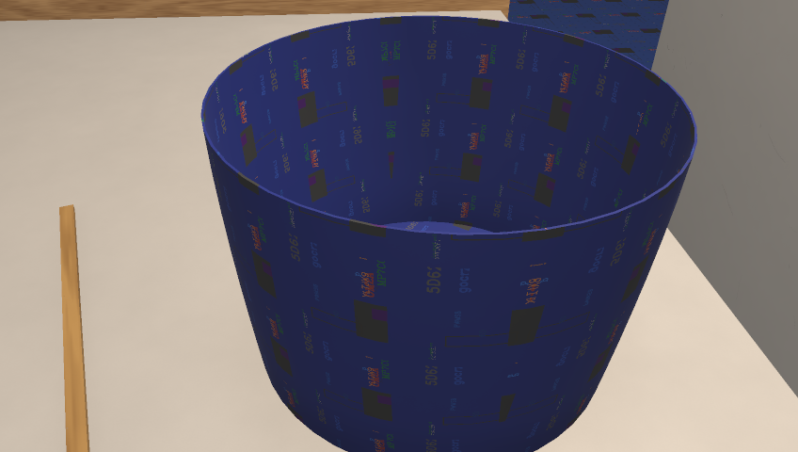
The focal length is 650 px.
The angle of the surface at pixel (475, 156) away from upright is 5 degrees.
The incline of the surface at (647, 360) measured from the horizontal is 0 degrees.
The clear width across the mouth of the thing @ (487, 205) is 22.5 cm.
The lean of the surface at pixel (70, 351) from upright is 90 degrees.
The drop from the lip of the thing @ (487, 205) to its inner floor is 14.9 cm.
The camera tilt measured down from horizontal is 36 degrees.
